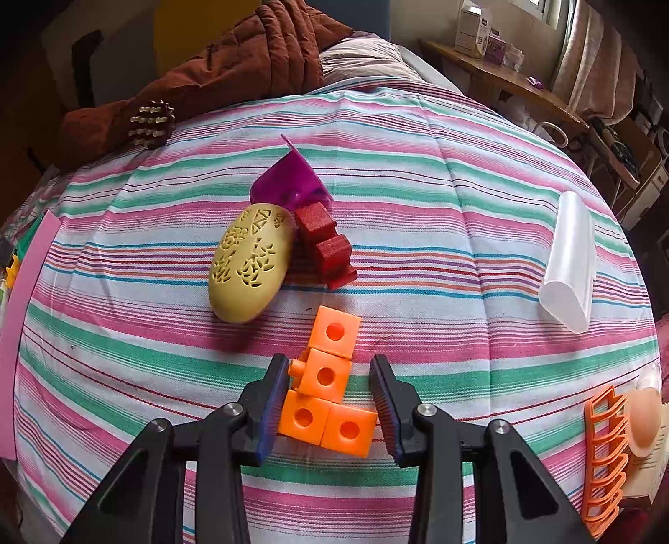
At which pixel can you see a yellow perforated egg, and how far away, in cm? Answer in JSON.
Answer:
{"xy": [249, 264], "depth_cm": 12.2}

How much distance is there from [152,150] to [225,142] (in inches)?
4.62

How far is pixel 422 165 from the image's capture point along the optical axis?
193 millimetres

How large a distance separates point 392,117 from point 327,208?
0.159 m

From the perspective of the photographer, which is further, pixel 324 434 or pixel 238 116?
pixel 238 116

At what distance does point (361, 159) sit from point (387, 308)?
0.134 metres

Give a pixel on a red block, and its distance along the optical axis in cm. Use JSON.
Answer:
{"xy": [325, 246], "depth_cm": 12.0}

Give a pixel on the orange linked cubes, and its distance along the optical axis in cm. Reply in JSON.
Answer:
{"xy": [330, 384], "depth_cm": 10.4}

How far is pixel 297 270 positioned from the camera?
0.149m

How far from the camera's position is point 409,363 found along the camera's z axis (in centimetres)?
12.3

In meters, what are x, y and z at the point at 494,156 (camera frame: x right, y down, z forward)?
(0.180, -0.148, 0.209)

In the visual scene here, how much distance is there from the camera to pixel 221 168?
0.639 feet

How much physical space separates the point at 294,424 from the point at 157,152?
12.52 inches

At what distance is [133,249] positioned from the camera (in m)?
0.160

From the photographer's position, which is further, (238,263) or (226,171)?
(226,171)

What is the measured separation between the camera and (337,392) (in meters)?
0.103

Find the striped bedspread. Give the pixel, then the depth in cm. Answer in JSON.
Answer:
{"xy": [417, 252], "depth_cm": 15.4}

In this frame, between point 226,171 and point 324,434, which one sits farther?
point 226,171

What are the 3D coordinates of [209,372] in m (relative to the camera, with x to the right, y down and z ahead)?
(-0.064, 0.043, 0.122)

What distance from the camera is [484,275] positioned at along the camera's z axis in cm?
14.6

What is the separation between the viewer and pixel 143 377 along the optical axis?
117 mm
